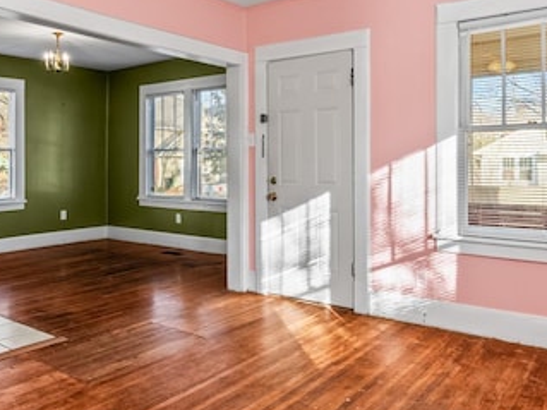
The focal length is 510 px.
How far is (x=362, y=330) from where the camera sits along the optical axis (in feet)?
12.5

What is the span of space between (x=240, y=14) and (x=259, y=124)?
1.06 meters

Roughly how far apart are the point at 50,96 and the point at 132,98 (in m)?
1.14

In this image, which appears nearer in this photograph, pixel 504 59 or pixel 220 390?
pixel 220 390

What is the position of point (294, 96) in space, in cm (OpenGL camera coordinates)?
(18, 98, -450)

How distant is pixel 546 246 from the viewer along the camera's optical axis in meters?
3.46

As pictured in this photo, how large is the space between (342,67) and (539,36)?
1441 mm

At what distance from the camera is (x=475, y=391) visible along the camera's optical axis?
285 cm

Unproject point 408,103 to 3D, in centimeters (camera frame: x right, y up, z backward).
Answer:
(103, 79, -391)

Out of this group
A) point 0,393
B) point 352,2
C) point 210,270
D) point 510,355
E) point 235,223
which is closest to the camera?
point 0,393

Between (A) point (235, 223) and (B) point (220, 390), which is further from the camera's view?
(A) point (235, 223)

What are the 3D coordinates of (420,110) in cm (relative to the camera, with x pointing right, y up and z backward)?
(111, 72, -386)

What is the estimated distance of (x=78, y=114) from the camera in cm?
727

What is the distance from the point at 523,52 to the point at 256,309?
9.12ft

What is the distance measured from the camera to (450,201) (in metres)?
3.79

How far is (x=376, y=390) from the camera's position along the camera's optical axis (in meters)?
2.84

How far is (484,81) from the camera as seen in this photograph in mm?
3656

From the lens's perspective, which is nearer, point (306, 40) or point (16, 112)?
point (306, 40)

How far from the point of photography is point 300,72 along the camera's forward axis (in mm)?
4440

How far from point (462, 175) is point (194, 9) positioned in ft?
8.34

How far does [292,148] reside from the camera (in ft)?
14.9

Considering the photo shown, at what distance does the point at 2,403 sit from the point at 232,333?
5.04 feet

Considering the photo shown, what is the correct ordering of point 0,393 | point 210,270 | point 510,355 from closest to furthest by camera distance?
1. point 0,393
2. point 510,355
3. point 210,270
